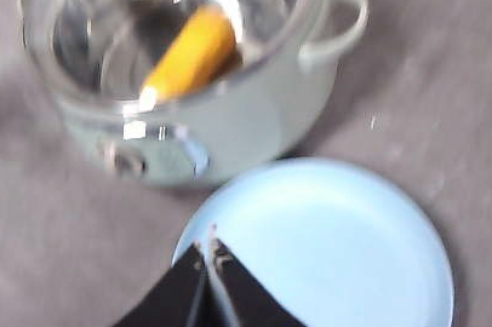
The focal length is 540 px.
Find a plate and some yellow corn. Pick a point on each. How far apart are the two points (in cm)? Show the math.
Plate: pixel (335, 241), depth ≈ 41.9 cm
Yellow corn: pixel (202, 47), depth ≈ 45.6 cm
Offset across the image ≈ 18.6 cm
Depth offset = 45.6 − 41.9 = 3.7 cm
Straight-line distance = √(offset across the image² + depth offset²) = √(18.6² + 3.7²) = 19.0 cm
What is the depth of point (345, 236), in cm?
41.9
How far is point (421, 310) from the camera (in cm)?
37.7
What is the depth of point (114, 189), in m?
0.506
